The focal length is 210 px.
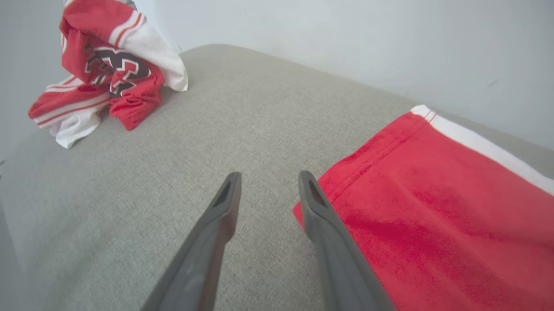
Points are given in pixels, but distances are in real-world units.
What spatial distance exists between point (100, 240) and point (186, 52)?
0.46 m

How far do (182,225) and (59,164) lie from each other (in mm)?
229

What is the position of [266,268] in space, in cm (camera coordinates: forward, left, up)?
(16.1, 0.8, -7.5)

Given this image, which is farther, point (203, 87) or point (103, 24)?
point (203, 87)

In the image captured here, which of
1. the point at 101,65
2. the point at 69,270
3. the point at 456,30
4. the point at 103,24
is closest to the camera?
the point at 69,270

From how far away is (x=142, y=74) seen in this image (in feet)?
0.94

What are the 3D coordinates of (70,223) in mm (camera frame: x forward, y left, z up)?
(216, 222, -56)

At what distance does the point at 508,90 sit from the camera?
0.33m

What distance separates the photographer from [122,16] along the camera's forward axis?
0.879ft

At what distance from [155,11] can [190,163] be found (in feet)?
3.28

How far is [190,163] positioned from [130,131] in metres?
0.12

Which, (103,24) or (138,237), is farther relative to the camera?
(103,24)

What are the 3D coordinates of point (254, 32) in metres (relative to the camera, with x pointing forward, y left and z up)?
(0.604, 0.068, 0.405)

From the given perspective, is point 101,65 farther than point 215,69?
No

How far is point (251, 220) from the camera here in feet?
0.61

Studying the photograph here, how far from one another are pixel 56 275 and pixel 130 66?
25.4 cm

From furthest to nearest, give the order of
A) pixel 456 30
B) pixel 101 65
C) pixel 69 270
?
1. pixel 456 30
2. pixel 101 65
3. pixel 69 270

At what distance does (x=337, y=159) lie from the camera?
21.7 cm

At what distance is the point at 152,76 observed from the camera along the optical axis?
297 mm

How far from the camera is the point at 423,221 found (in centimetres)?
13.6

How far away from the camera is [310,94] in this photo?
30.2 centimetres

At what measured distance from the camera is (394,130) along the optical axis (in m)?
0.18
